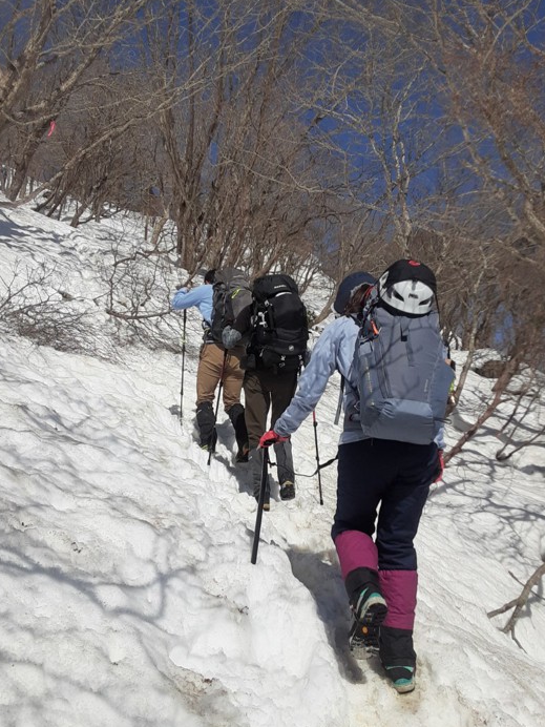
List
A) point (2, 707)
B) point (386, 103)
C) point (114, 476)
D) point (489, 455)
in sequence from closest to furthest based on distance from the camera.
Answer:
point (2, 707), point (114, 476), point (386, 103), point (489, 455)

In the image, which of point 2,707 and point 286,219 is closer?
point 2,707

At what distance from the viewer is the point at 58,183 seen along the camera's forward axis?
15539 mm

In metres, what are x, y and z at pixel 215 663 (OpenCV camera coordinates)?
(-0.26, 1.35, 2.20)

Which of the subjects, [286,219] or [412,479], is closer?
[412,479]

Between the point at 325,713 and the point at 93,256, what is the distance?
10165mm

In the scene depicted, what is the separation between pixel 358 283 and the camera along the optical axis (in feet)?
9.49

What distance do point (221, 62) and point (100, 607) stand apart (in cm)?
1077

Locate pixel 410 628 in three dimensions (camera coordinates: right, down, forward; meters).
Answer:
(0.67, 1.29, 2.42)

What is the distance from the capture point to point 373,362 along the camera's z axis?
2375 mm

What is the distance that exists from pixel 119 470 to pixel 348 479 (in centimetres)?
184

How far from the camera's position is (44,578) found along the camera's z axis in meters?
2.12

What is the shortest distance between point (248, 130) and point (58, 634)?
34.7ft

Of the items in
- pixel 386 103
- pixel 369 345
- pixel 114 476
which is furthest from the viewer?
pixel 386 103

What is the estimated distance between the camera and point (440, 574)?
4.64 metres

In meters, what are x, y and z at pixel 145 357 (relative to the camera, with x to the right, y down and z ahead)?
(-1.79, -0.08, 6.84)

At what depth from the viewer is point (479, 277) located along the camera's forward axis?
780cm

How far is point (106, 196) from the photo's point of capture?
1816cm

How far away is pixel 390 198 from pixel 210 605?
24.2 feet

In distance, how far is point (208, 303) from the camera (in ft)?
16.3

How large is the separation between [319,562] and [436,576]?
1.63m

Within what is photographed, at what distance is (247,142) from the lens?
35.2 feet

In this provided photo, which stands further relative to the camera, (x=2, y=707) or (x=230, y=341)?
(x=230, y=341)
